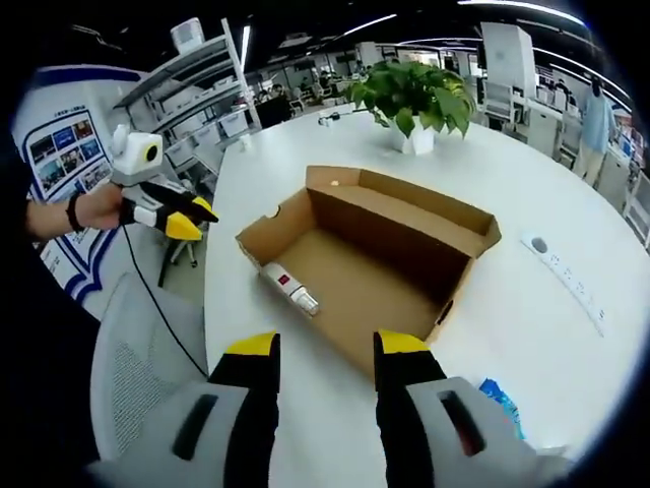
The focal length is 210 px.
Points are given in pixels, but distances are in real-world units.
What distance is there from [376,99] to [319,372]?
23.46 inches

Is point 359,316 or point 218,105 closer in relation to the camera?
point 359,316

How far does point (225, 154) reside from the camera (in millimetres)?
1207

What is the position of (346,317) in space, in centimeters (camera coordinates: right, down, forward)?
(2.8, 10.2, 26.9)

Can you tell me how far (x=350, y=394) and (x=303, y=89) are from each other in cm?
613.7

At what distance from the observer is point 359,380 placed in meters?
0.209

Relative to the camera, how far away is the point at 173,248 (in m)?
1.861

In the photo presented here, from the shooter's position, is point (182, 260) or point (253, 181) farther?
point (182, 260)

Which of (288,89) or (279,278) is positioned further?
(288,89)

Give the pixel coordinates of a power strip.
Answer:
(574,286)

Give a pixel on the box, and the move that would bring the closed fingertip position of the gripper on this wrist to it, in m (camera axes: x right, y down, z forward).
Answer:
[376, 266], offset (0.065, -0.015, 0.191)

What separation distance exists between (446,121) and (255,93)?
567.9cm

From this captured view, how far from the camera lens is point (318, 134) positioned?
0.921 meters

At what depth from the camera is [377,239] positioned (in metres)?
0.309

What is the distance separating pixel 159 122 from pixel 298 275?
2251 millimetres

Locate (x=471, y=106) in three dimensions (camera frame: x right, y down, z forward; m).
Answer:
(0.412, -0.379, 0.411)

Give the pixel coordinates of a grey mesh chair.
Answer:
(127, 371)

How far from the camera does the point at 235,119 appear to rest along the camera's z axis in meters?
1.831

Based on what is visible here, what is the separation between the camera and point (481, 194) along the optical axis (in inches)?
14.91

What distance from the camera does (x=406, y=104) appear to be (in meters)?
0.434
